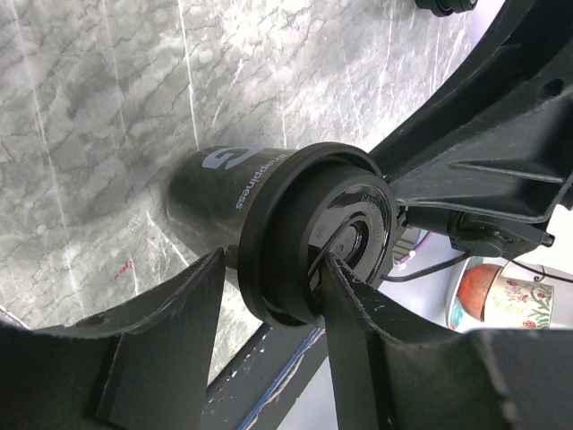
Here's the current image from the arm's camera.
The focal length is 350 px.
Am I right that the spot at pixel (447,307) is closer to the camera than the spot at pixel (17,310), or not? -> no
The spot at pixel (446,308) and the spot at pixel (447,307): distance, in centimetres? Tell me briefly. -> About 0.8 cm.
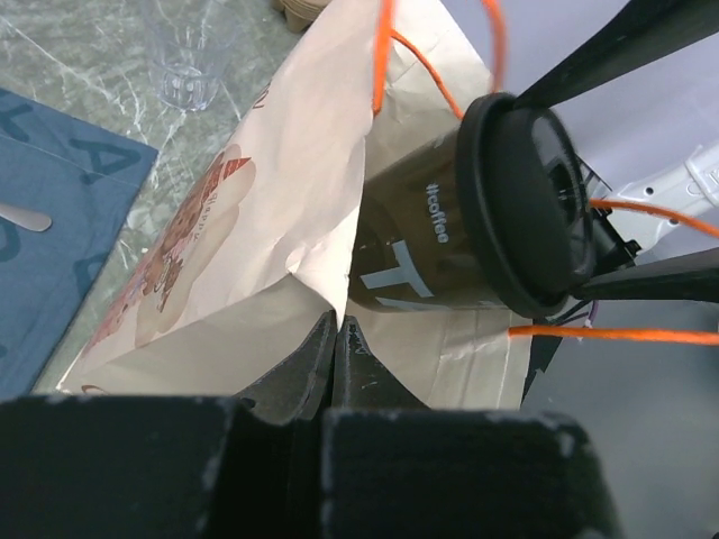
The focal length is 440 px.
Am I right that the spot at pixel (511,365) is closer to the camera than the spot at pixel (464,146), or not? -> no
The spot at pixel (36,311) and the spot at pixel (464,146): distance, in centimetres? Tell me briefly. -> About 34.8 cm.
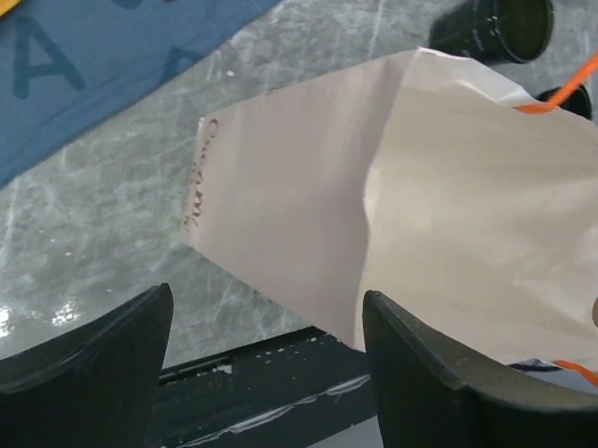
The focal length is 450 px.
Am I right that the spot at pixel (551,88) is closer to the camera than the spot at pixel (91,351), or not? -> no
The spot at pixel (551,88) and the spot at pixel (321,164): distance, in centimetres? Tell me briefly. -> About 55.3 cm.
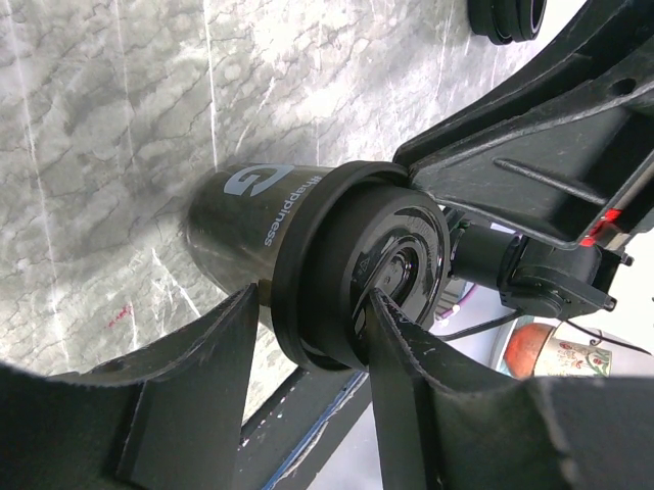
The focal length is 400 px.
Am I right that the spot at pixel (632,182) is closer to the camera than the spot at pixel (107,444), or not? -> no
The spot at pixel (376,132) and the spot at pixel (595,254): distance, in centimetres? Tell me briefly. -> About 23.0 cm.
